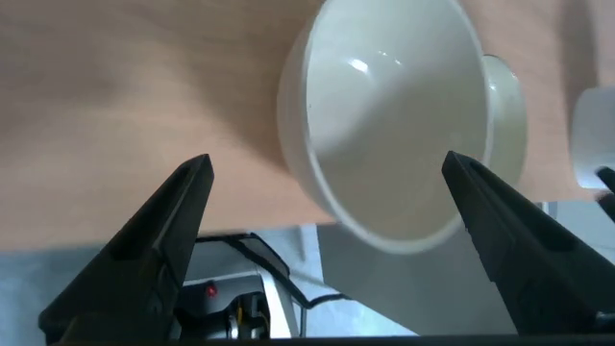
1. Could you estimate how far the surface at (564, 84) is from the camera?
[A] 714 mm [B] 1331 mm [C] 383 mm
[C] 383 mm
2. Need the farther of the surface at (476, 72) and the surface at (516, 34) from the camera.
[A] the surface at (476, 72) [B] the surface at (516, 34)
[B] the surface at (516, 34)
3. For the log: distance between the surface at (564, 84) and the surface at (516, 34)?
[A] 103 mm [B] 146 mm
[B] 146 mm
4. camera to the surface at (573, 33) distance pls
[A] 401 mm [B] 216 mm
[A] 401 mm
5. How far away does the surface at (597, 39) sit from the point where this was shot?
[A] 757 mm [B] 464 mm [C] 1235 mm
[B] 464 mm
